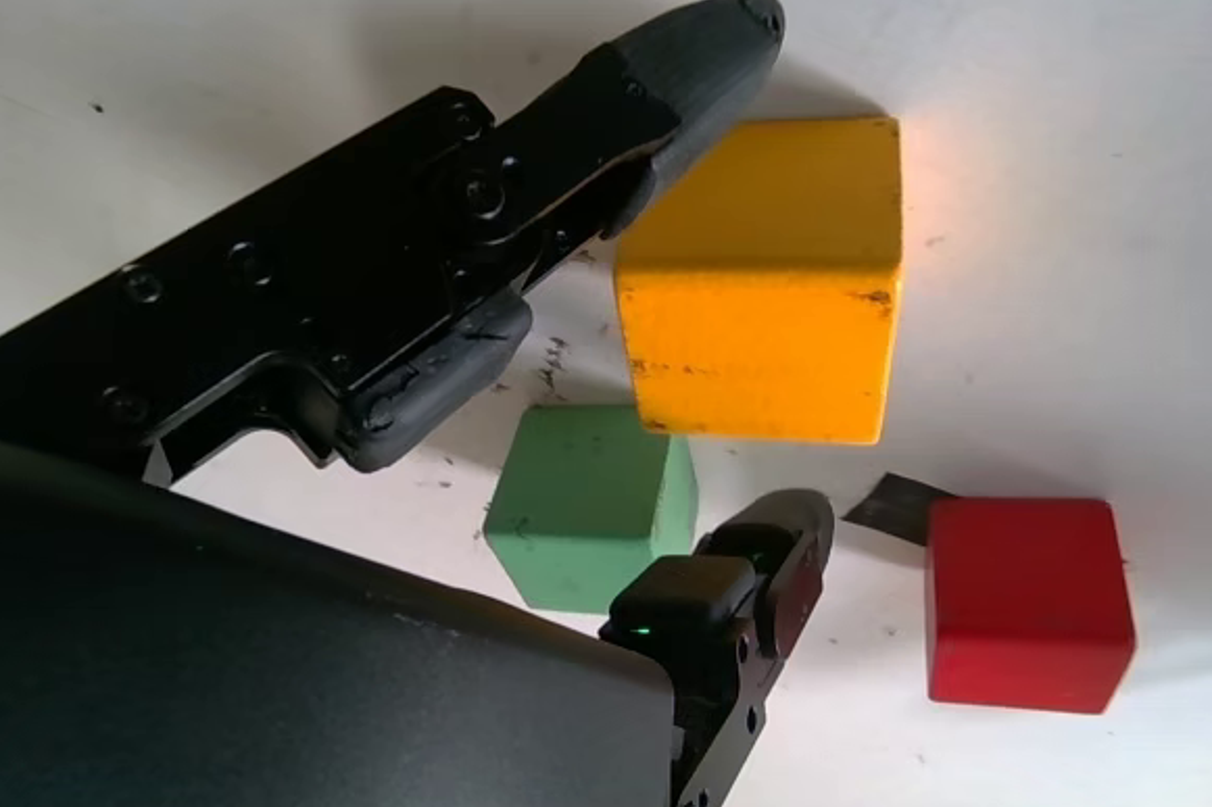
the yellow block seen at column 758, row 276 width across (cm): 4.9
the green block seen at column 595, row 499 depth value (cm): 22.5
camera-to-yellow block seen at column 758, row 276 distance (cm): 14.3
